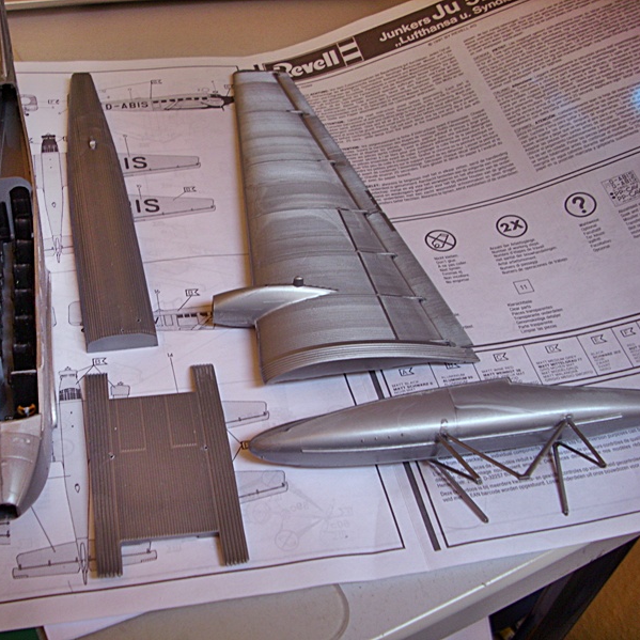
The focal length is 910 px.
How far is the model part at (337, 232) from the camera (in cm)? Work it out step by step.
Endpoints: (236, 72), (437, 364)
Real size ≈ 15.4 cm
Size in the image = sqrt((437 - 236)^2 + (364 - 72)^2) = 354 px
Distance from the camera = focal length * real size / size in the image = 910 * 15.4 / 354 = 39.6 cm
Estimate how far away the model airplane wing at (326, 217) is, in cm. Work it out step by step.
Endpoints: (234, 72), (435, 364)
Real size ≈ 15.3 cm
Size in the image = sqrt((435 - 234)^2 + (364 - 72)^2) = 354 px
Distance from the camera = focal length * real size / size in the image = 910 * 15.3 / 354 = 39.3 cm
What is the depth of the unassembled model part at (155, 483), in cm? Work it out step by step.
Endpoints: (98, 373), (118, 576)
Real size ≈ 6.7 cm
Size in the image = sqrt((118 - 98)^2 + (576 - 373)^2) = 204 px
Distance from the camera = focal length * real size / size in the image = 910 * 6.7 / 204 = 29.9 cm
